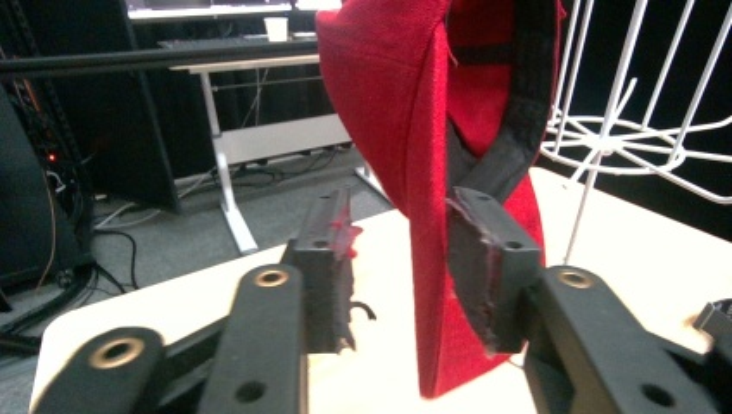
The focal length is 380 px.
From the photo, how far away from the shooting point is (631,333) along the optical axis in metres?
0.056

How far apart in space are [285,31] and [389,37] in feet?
4.164

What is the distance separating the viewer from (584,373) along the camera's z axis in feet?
0.174

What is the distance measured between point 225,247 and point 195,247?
0.398ft

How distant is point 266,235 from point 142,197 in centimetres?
55.0

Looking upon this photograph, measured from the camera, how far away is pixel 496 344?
0.079 metres

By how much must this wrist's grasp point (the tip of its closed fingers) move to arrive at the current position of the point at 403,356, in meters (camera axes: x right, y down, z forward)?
(0.025, 0.139, 0.244)

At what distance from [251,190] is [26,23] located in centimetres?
105.6

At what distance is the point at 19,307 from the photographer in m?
1.210

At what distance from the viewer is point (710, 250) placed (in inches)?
19.78

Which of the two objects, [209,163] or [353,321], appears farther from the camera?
[209,163]

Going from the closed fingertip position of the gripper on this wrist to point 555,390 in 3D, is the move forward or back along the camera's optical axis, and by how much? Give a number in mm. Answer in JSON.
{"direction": "back", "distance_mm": 46}

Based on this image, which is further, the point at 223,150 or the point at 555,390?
the point at 223,150

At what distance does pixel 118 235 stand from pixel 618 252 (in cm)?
179.2

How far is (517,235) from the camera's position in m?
0.078

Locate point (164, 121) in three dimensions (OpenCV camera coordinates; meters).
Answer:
(-0.995, -0.426, 1.844)

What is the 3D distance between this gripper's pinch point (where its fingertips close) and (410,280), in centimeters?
35.3

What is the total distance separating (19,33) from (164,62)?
0.982 metres

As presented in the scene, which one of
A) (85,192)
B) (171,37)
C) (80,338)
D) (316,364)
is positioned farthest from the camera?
(85,192)

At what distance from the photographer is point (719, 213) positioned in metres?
1.111

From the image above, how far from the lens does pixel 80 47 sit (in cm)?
132.0

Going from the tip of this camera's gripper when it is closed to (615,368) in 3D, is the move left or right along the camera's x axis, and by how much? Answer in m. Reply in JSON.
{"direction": "right", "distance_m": 0.024}

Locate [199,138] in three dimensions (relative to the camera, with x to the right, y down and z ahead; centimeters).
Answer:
(-86.8, -35.9, 194.6)

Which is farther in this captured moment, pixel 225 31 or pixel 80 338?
pixel 225 31

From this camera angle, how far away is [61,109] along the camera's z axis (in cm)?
152.5

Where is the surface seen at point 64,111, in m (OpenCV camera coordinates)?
(-1.253, -0.401, 1.545)

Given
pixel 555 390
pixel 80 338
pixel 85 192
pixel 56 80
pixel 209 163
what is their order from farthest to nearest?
pixel 209 163 → pixel 85 192 → pixel 56 80 → pixel 80 338 → pixel 555 390
